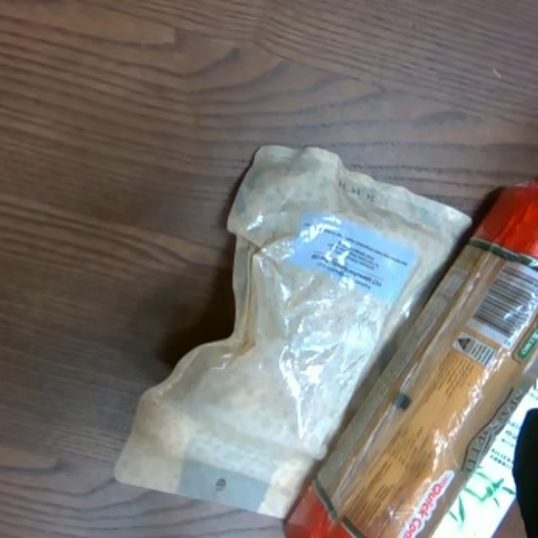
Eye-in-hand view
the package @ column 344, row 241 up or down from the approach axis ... down
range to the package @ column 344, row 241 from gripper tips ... 20.2 centimeters
